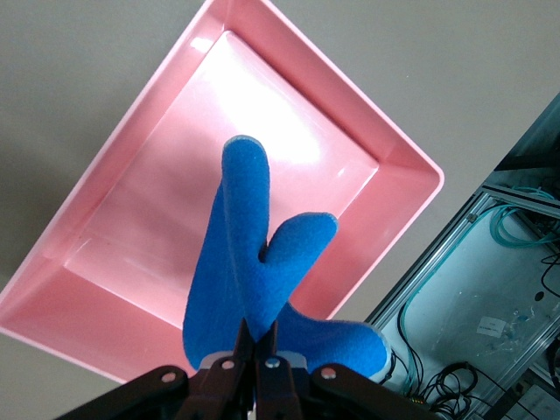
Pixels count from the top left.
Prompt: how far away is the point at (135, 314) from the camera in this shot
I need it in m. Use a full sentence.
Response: Along the camera's viewing axis, the point at (135, 314) is 0.366 meters out.

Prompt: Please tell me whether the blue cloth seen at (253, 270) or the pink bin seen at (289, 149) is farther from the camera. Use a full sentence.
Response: Of the blue cloth seen at (253, 270) and the pink bin seen at (289, 149), the one with the larger depth is the pink bin.

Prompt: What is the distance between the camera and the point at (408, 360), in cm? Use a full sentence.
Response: The distance from the camera to the point at (408, 360) is 132.8 centimeters.

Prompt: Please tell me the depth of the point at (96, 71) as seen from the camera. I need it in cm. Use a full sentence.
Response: The distance between the lens and the point at (96, 71) is 31.0 centimeters.

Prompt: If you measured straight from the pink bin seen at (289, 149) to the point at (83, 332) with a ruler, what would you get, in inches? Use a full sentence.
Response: The point at (83, 332) lies at a distance from the pink bin seen at (289, 149) of about 10.4 inches.

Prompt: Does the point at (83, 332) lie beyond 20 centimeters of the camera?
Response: Yes.

